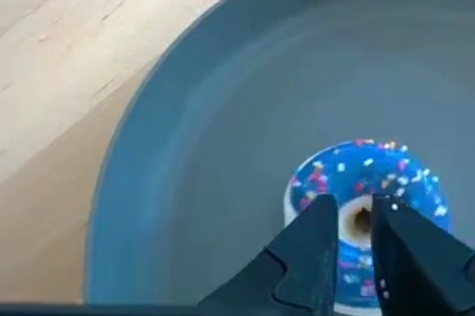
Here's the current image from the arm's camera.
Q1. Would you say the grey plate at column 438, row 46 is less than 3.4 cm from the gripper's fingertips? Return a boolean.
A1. False

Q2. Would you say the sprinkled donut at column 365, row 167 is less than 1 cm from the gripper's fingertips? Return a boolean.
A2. False

